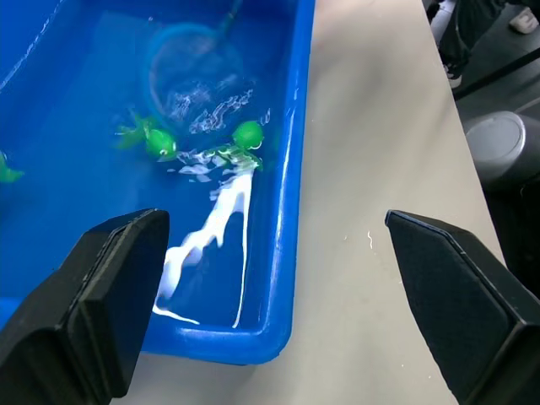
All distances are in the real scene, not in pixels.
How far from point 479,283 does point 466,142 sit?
277 millimetres

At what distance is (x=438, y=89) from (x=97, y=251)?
328 mm

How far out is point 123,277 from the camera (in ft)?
0.206

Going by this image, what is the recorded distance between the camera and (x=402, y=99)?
285 millimetres

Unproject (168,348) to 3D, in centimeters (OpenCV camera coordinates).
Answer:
(-2.8, 4.2, 9.4)

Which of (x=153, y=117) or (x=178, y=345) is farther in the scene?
(x=153, y=117)

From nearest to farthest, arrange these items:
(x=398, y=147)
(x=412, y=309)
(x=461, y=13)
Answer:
(x=412, y=309) → (x=398, y=147) → (x=461, y=13)

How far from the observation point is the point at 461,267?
65 mm

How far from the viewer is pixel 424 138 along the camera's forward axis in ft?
0.899

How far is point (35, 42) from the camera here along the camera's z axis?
0.192 m

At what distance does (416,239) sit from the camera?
82mm

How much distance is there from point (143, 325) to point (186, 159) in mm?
117

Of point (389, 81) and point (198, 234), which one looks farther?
point (389, 81)

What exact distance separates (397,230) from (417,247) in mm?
11

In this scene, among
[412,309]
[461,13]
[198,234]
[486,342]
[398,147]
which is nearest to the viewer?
[486,342]

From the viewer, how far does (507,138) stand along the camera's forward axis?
310mm

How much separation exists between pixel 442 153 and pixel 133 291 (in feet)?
0.907

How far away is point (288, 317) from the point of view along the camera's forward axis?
0.372 feet

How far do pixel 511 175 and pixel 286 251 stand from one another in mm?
285

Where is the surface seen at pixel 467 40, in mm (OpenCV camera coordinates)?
(620, -508, 1016)

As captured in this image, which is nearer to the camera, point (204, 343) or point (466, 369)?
point (466, 369)

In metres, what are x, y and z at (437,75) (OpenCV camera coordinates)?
(0.161, -0.121, 0.310)

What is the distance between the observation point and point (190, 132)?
0.604ft
